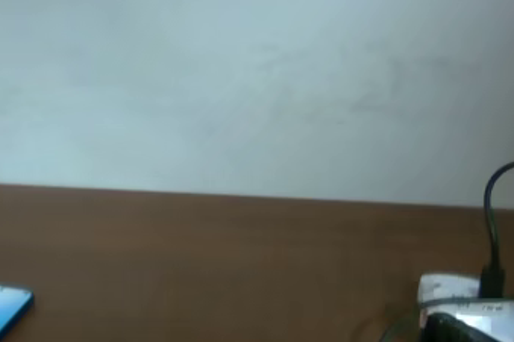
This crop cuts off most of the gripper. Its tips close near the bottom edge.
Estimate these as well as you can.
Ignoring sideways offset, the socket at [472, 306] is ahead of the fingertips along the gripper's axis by 8.8 in.
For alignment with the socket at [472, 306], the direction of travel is right.
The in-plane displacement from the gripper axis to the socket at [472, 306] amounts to 8.6 in right and 7.6 in down.
